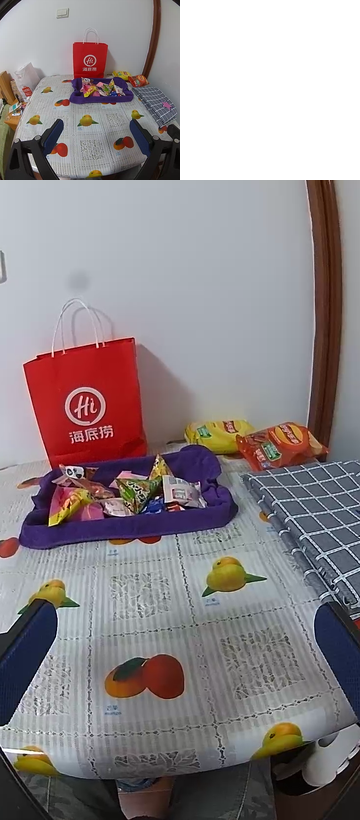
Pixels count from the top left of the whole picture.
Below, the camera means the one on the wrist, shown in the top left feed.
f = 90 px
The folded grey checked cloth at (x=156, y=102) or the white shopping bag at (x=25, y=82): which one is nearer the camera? folded grey checked cloth
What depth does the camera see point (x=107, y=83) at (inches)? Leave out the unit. 23.4
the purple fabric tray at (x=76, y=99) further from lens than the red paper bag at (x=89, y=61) no
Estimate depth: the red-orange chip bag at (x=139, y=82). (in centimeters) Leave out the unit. 58.1
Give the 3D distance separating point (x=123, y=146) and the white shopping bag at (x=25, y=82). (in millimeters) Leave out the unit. 729
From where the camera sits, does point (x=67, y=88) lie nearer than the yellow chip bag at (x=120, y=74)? yes
